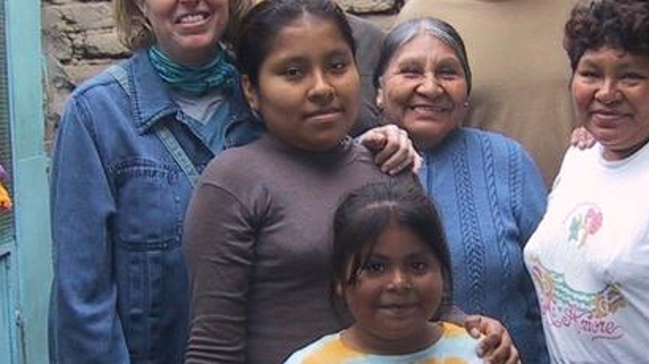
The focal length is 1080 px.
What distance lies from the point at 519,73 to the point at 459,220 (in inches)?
33.4

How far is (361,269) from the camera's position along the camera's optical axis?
6.03ft

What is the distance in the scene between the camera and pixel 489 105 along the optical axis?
9.47ft

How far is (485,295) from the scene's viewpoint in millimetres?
2145

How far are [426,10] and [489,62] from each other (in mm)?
300

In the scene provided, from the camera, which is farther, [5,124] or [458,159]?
[5,124]

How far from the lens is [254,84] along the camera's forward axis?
204 cm

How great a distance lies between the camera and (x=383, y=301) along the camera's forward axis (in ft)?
5.97

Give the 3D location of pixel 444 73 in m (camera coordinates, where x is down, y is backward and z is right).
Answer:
(-0.23, -2.25, 0.25)

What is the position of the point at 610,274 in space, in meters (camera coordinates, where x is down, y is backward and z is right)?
(0.17, -1.98, 0.53)

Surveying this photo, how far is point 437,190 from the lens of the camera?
2.19 meters

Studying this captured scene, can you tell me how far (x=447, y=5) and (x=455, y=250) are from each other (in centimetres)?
112

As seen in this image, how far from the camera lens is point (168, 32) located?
212cm

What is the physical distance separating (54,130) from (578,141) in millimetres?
2425

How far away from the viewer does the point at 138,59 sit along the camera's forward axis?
2172mm

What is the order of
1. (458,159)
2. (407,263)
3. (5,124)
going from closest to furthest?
(407,263) → (458,159) → (5,124)

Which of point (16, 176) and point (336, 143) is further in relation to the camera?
point (16, 176)

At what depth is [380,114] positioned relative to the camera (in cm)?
244

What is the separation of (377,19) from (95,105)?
2.08 m

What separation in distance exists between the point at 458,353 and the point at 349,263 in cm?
25

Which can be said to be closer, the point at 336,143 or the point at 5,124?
the point at 336,143

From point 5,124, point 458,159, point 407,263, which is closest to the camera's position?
point 407,263

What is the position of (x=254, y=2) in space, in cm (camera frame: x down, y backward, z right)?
(-37, -221, -14)
